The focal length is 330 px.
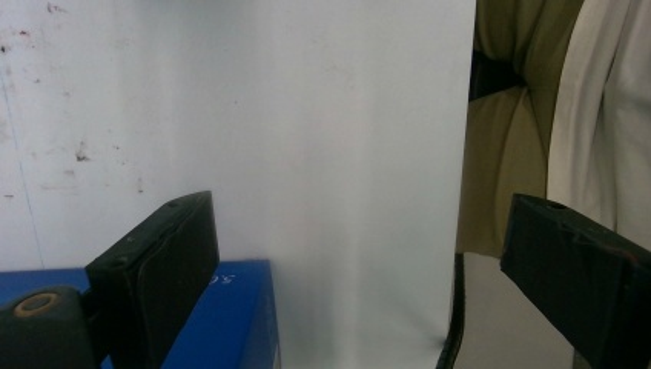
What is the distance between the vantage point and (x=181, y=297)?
0.247 ft

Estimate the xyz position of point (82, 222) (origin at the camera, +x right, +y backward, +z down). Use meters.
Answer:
(-0.169, -0.229, 0.026)

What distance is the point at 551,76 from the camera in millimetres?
310

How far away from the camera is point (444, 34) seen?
213mm

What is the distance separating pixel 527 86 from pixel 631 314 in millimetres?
352

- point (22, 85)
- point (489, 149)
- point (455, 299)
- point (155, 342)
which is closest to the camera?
point (155, 342)

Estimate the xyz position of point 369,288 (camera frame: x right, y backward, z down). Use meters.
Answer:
(0.032, -0.249, 0.077)

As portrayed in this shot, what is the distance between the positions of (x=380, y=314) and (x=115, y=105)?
0.23 meters

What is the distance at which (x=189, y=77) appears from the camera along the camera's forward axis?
8.31 inches

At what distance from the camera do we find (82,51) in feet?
0.67

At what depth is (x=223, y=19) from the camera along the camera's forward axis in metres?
0.20

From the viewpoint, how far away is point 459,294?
271 mm

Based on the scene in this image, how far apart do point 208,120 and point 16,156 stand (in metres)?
0.13

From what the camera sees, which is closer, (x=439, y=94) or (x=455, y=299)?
(x=439, y=94)

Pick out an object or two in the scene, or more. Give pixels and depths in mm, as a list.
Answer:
- blue box [231,315]: 179 mm

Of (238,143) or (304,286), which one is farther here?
(304,286)

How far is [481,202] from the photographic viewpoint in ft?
1.12

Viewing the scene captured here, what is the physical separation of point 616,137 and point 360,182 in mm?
227
